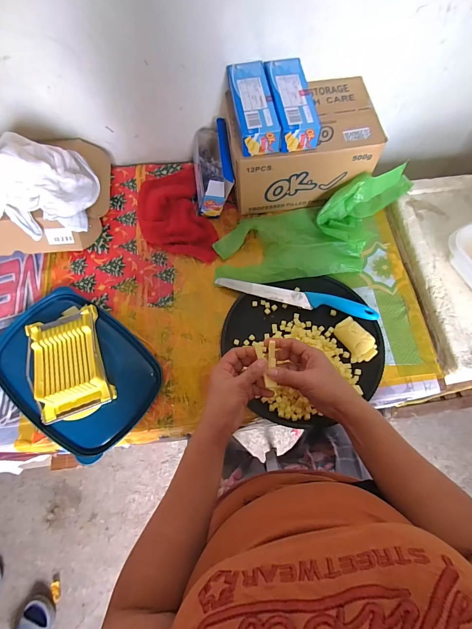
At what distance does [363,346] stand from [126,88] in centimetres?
66.9

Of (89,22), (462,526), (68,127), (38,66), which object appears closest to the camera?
(462,526)

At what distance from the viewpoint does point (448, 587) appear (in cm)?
20.8

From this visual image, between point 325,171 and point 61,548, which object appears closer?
point 325,171

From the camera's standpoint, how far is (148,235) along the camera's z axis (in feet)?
2.231

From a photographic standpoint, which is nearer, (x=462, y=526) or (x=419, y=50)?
(x=462, y=526)

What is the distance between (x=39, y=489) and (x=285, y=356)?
1215 mm

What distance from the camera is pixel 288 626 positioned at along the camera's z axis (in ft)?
0.664

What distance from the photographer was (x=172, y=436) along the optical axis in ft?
1.901

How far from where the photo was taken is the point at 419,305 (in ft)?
2.029

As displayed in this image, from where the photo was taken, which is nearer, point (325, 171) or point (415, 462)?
point (415, 462)

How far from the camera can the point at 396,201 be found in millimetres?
667

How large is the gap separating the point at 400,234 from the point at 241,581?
670mm

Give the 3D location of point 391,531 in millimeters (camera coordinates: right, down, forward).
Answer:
(134, 186, 258)

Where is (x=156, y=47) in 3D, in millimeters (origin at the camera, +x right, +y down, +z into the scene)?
(-139, -469, 554)

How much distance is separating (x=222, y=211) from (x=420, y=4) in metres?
0.481

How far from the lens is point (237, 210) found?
0.703 metres

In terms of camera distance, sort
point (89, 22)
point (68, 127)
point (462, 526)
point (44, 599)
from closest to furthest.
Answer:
point (462, 526), point (89, 22), point (68, 127), point (44, 599)

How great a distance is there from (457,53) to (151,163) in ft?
2.207

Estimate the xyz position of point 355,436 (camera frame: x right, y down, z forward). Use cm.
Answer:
(15.7, 15.9, 39.6)

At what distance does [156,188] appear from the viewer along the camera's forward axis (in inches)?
27.64

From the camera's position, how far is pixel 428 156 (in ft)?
2.659

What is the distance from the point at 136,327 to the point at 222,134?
1.416 feet
